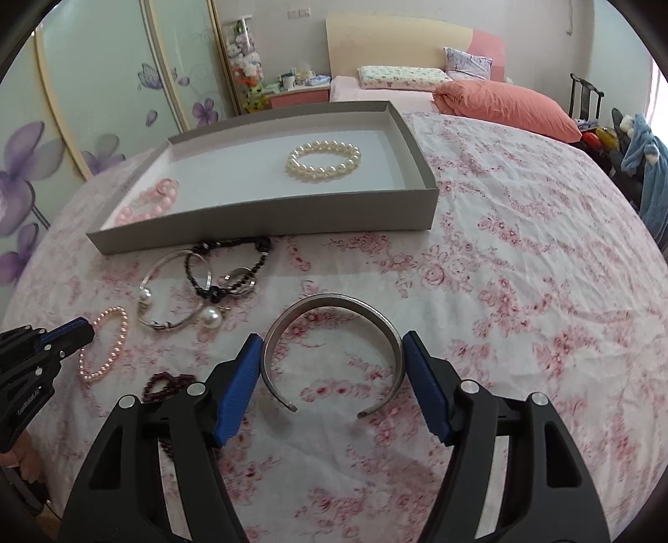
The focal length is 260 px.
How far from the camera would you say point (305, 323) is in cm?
13.7

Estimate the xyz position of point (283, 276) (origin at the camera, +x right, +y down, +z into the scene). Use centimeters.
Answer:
(-3.1, 0.3, 15.7)

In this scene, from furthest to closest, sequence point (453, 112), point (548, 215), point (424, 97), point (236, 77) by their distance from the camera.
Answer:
1. point (236, 77)
2. point (424, 97)
3. point (453, 112)
4. point (548, 215)

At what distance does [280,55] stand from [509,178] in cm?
220.7

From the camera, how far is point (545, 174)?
8.38 inches

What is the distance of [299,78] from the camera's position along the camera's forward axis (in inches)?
62.25

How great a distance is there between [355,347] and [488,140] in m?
0.317

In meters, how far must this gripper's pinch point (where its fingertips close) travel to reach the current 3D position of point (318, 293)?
0.031

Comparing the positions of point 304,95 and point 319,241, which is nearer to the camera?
point 319,241

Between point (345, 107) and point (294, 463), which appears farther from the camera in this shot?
point (345, 107)

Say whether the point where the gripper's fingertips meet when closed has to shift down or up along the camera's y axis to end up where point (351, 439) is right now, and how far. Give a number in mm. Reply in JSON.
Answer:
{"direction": "down", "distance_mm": 39}

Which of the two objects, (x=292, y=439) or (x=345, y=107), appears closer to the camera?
(x=292, y=439)

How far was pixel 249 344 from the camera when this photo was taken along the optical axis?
106 mm

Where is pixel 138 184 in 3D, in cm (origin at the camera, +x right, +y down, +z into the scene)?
(-25.3, -11.2, 24.9)

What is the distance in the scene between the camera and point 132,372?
4.76 inches

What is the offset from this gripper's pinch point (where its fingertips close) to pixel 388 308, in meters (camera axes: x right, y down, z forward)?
(0.029, -0.016, 0.008)

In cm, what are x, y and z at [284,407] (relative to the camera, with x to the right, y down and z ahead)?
(-2.3, 6.5, 11.0)

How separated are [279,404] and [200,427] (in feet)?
0.188

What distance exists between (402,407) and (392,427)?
11 mm

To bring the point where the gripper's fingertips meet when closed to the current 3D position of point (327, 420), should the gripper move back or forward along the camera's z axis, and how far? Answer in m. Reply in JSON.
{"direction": "back", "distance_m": 0.025}

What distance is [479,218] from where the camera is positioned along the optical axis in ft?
0.568

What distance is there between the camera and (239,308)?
0.479 ft

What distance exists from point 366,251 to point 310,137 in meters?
0.190

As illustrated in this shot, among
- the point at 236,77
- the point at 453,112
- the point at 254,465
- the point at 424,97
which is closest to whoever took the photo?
the point at 254,465

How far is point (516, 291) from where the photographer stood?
0.132 m

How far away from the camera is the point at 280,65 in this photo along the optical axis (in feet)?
5.211

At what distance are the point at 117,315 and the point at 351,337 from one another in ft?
0.601
